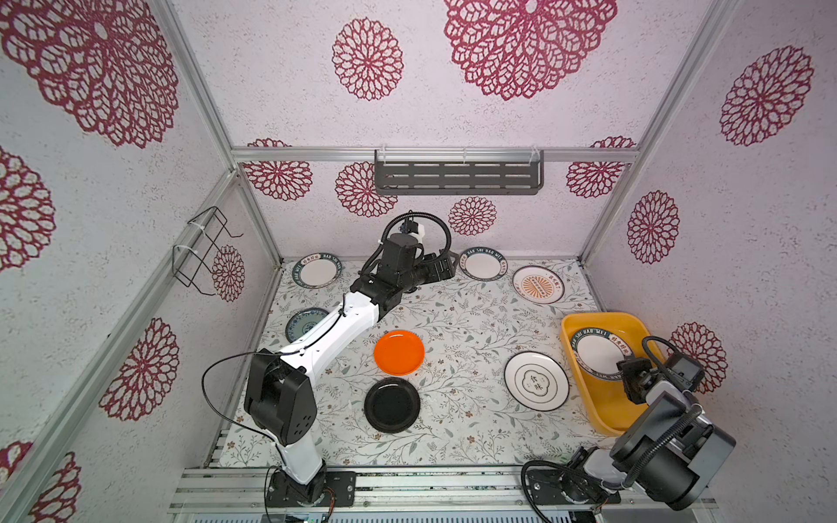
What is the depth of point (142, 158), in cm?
66.6
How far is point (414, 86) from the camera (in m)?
0.833
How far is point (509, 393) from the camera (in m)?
0.895
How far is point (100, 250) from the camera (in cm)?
57.8
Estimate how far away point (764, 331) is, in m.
0.638
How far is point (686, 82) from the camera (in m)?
0.801
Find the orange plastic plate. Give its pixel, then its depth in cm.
(398, 352), 98.9 cm
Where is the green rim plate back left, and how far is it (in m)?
(312, 271), 1.206 m
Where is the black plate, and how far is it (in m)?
(392, 405), 0.876 m
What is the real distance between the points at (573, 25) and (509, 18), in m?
0.150
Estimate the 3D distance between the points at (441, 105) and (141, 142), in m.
0.689
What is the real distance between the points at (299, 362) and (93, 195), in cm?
48.3
